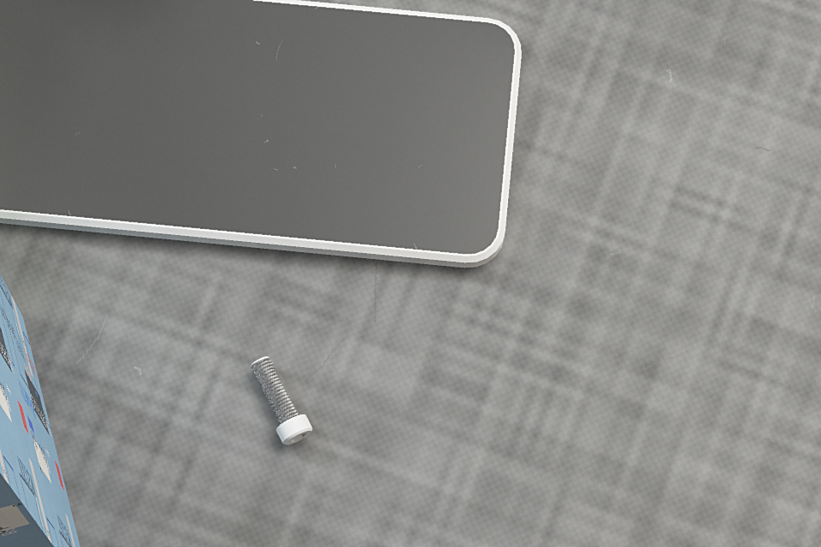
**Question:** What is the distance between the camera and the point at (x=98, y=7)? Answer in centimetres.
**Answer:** 71.6

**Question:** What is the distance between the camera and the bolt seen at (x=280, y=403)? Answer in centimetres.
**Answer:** 68.3

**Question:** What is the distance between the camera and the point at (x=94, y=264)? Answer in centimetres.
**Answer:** 70.2

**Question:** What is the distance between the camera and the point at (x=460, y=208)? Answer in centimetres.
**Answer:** 69.9

